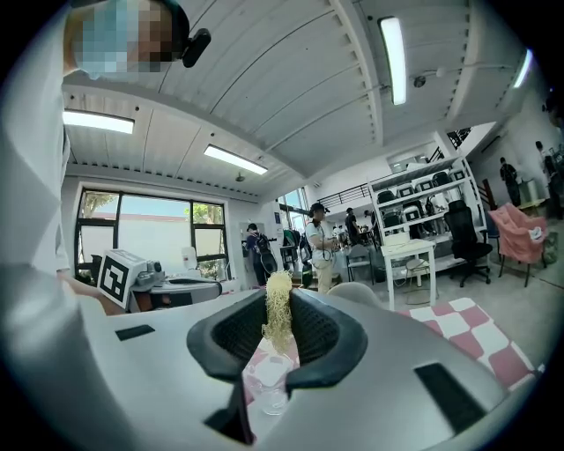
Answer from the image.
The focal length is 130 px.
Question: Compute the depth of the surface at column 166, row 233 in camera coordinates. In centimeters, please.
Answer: 248.6 centimeters

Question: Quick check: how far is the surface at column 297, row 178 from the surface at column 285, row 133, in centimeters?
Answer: 156.5 centimeters

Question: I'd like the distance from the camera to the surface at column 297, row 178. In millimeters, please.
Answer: 3536 millimeters

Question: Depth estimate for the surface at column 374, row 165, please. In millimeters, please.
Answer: 5934 millimeters

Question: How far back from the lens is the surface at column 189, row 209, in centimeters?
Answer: 303.3 centimeters

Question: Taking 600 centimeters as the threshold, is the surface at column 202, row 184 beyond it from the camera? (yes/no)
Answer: No

